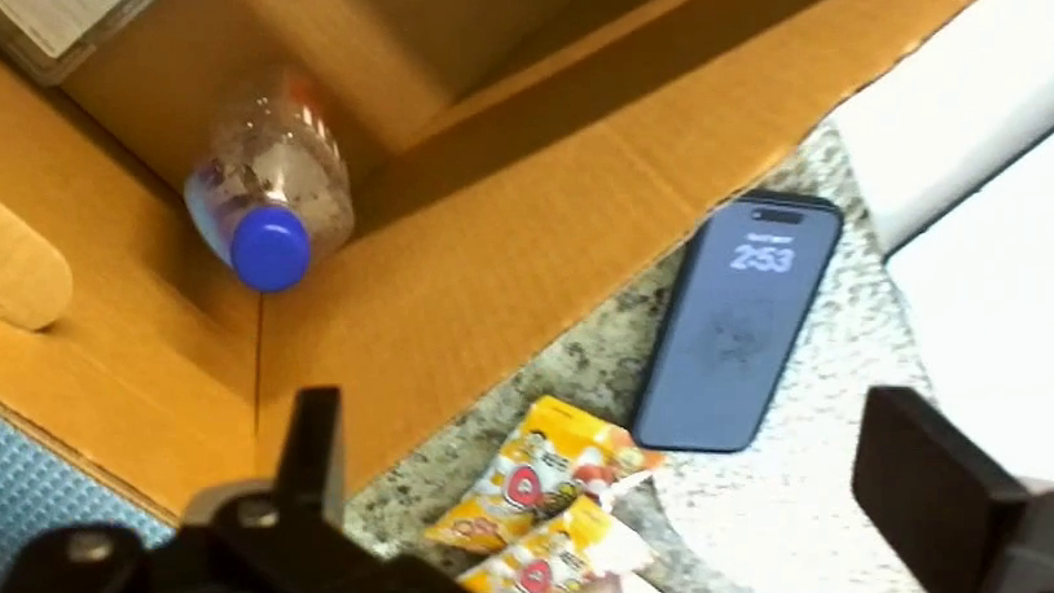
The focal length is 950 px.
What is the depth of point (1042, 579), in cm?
9.7
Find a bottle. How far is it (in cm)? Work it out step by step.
Location: (276, 171)
Endpoints: (194, 218), (341, 154)
Size in the image = √((341 − 194)² + (218 − 154)²) = 160 px
Physical size ≈ 7.0 cm
Depth = focal length × physical size / size in the image = 950 × 7.0 / 160 = 41.6 cm
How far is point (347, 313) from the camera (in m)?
0.436
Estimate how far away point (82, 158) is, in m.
0.462
